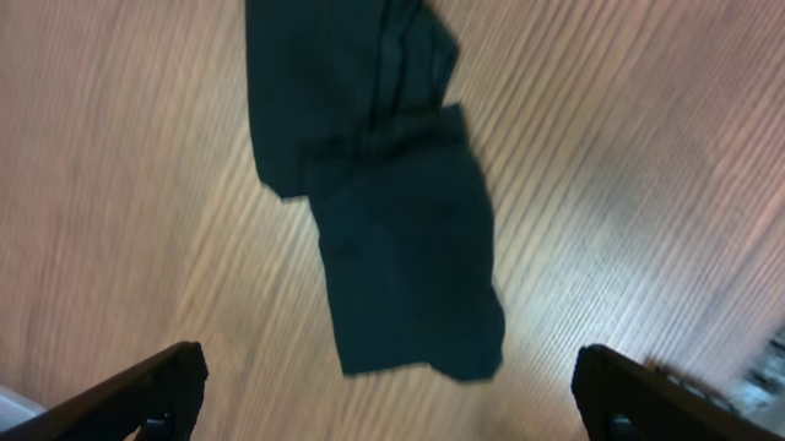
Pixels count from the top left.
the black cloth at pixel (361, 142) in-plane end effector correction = left by 22 millimeters and up by 0 millimeters
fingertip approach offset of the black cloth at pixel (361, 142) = 218 millimeters
